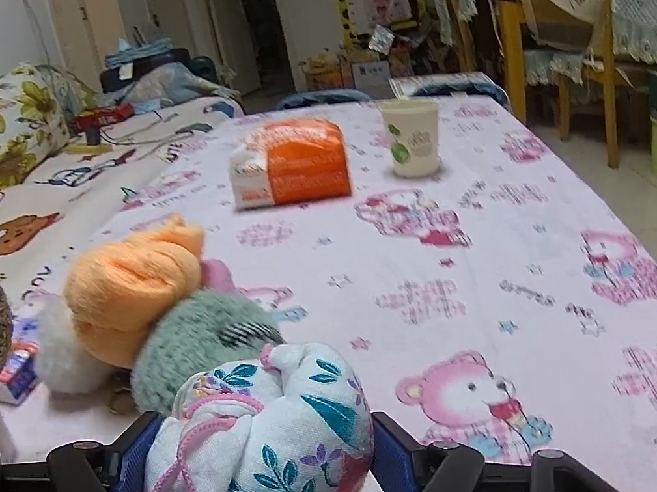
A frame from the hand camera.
Prompt: If this photo were flipped left-to-right, on which side would the white fluffy ball appear, left or right?
Response: right

Prompt: With sorted(objs, key=lambda o: -o.x), would the grey-green fluffy toy appear after or before a detection at the image's centre column?
Response: after

Prompt: If this photo were printed as a transparency, would the grey-green fluffy toy appear on the left or right when viewed face-down?
Response: right

Prompt: Numbering the items starting from the image's right edge, which gets number 1, the paper cup or the orange-and-white package?
Response: the paper cup

Prompt: If the orange-and-white package slides right in the image, does the sideways gap between it and the white fluffy ball get smaller?
Response: no

